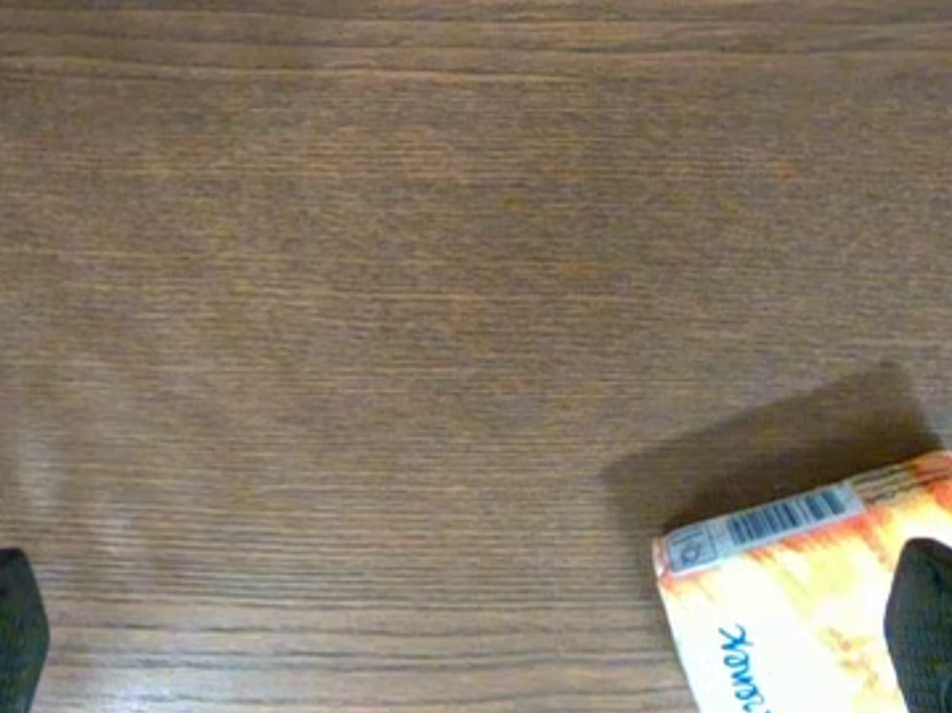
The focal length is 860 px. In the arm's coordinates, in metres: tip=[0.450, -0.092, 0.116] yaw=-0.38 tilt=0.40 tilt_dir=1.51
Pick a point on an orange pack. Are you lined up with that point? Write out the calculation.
Orange pack: pixel (841, 603)
Where the gripper would land: (529, 384)
Error right in the image ≈ 0.070 m
Error up in the image ≈ -0.041 m
Image right, in the arm's axes = (cos(yaw), sin(yaw)) = (cos(-0.38), sin(-0.38)) = (0.929, -0.371)
Image up, in the arm's axes = (-sin(yaw), cos(yaw)) = (0.371, 0.929)
Move = error right × image right + error up × image up = 0.070 × (0.929, -0.371) + (-0.041) × (0.371, 0.929) = (0.050, -0.064) m
Goal = tip + move = (0.450, -0.092) + (0.050, -0.064) = (0.500, -0.156) m
Length of the move = √(0.050² + (-0.064)²) = 0.081 m
Lined up (within 0.02 m)? 0.081 ≥ 0.02, so no
